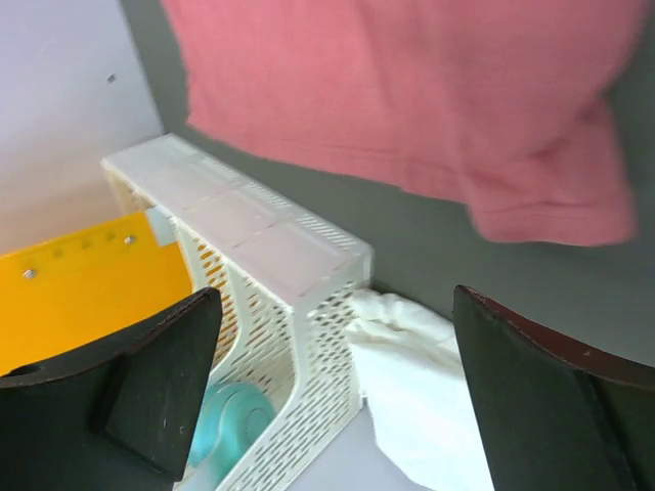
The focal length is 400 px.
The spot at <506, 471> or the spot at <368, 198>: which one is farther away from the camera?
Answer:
The spot at <368, 198>.
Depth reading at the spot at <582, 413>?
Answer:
~0.070 m.
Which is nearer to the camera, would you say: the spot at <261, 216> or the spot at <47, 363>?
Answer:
The spot at <47, 363>.
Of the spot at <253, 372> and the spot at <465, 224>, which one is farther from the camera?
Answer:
The spot at <253, 372>.
